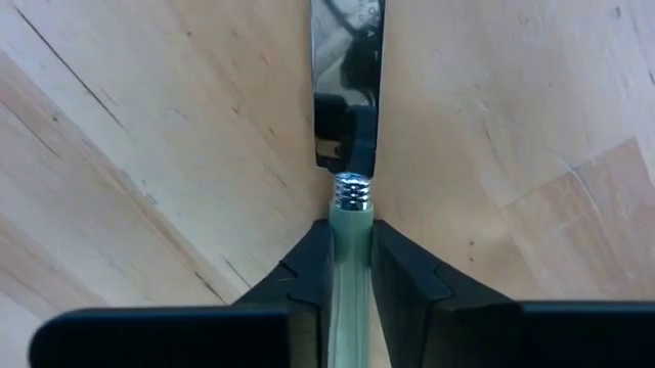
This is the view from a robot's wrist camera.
Q1. What is the fingertip distance to the metal blade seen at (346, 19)? Measure in cm.
A1. 6.5 centimeters.

Q2. on the wrist cam picture how far up or down is the pale green handle from where the fingers aim
Measure in cm.
A2. 1.1 centimeters up.

